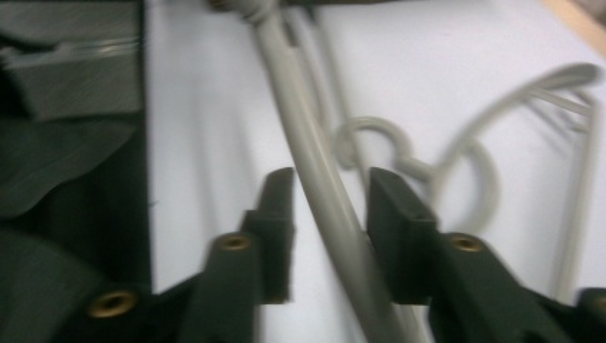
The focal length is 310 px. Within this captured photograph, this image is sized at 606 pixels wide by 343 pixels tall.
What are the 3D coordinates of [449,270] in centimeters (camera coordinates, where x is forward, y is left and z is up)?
(6.3, -3.0, -2.0)

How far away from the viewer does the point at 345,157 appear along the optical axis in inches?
9.94

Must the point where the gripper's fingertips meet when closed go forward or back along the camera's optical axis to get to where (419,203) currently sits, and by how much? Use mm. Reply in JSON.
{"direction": "back", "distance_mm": 29}

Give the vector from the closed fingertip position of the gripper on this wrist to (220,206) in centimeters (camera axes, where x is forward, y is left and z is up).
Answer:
(11.3, 6.8, -1.9)

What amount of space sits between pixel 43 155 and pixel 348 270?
0.328m

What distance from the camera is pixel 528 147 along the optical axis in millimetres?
280

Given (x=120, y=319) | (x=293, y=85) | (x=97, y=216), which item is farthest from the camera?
(x=97, y=216)

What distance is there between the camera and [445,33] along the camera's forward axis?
360 mm

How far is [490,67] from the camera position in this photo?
1.099ft

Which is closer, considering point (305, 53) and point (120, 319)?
point (120, 319)

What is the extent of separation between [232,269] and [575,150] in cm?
34.9

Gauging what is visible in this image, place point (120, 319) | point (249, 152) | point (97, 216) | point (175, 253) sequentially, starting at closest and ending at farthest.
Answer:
point (120, 319) < point (175, 253) < point (249, 152) < point (97, 216)

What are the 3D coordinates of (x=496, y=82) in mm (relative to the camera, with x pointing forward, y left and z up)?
(324, -204, 94)

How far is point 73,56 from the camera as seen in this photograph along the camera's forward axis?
4.005ft

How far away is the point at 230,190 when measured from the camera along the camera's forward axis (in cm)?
23.3

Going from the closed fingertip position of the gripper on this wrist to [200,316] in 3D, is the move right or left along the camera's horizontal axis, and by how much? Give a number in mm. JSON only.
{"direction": "left", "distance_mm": 25}

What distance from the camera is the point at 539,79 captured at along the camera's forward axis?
0.312m

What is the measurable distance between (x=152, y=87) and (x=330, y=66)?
0.560ft

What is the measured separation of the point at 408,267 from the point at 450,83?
29.4 centimetres

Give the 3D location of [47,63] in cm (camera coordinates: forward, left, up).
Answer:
(119.2, 98.4, 41.7)

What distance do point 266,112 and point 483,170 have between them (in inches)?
7.56

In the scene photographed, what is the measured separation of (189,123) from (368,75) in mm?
178

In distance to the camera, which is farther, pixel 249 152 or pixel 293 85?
pixel 249 152

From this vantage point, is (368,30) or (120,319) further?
(368,30)

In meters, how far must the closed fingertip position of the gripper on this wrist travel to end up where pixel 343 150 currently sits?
0.148

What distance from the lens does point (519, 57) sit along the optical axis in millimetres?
349

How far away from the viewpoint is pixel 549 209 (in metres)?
0.248
